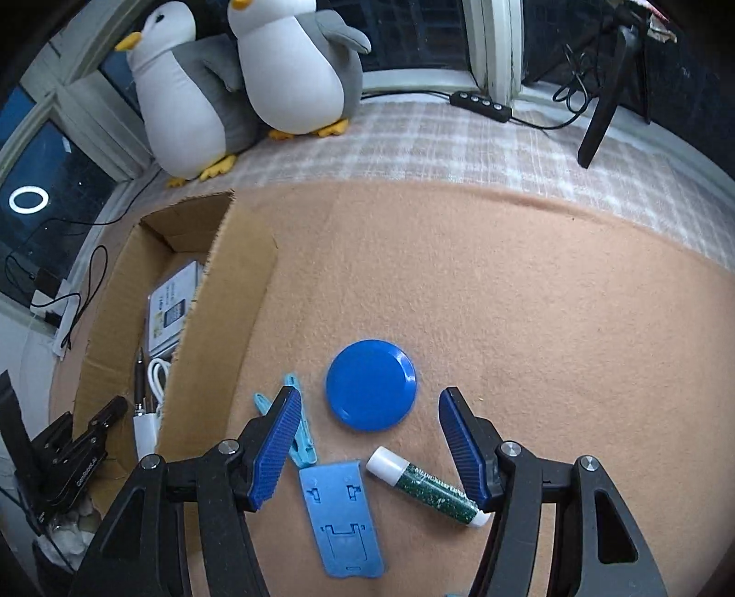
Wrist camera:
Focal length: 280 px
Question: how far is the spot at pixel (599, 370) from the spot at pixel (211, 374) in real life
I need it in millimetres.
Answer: roughly 232 mm

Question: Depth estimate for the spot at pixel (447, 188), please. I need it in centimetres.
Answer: roughly 19.4 cm

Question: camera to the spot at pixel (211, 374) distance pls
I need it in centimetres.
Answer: roughly 14.8 cm

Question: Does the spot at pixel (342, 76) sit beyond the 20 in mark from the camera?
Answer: nope

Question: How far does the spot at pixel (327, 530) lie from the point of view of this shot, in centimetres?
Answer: roughly 12.9 cm

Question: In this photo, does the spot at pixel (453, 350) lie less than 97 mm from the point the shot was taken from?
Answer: nope

